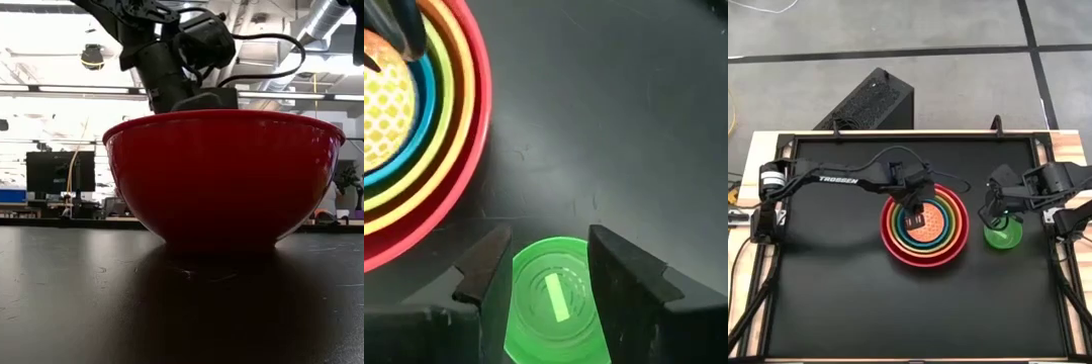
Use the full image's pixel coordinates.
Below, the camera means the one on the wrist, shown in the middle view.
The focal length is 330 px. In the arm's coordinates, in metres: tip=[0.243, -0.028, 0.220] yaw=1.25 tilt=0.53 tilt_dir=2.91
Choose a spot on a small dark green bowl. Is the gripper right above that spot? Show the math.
Small dark green bowl: pixel (554, 302)
Going straight down, the gripper lands at: (535, 238)
Offset right in the image ≈ 0.017 m
Offset up in the image ≈ -0.062 m
Image right, in the arm's axes = (cos(yaw), sin(yaw)) = (cos(1.25), sin(1.25)) = (0.315, 0.949)
Image up, in the arm's axes = (-sin(yaw), cos(yaw)) = (-0.949, 0.315)
Move = offset right × image right + offset up × image up = 0.017 × (0.315, 0.949) + (-0.062) × (-0.949, 0.315) = (0.064, -0.003) m
New position = tip + move = (0.243, -0.028) + (0.064, -0.003) = (0.307, -0.031) m
Distance to move = √(0.064² + (-0.003)²) = 0.064 m
Lined up (within 0.02 m)? 0.064 ≥ 0.02, so no
